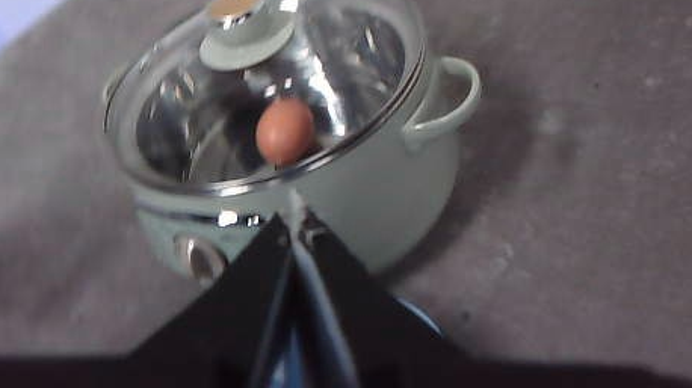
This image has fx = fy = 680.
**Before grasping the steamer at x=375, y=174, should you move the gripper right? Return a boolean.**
true

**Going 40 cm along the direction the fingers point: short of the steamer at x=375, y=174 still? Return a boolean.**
false

